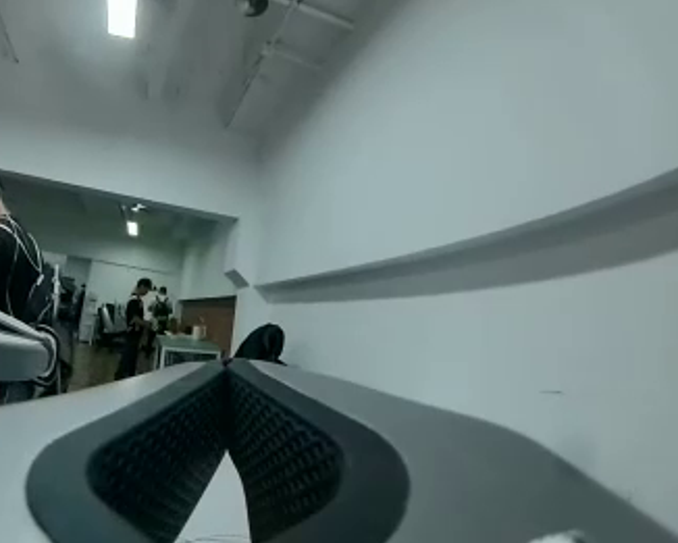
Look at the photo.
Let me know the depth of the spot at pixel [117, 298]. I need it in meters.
about 4.570 meters
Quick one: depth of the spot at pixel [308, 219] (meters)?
about 2.222 meters
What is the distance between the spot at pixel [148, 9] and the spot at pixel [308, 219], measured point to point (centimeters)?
about 207.7 centimeters
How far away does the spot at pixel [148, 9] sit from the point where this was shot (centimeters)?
about 151.9 centimeters
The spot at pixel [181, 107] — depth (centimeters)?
about 282.7 centimeters
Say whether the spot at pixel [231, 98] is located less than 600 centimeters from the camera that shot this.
yes
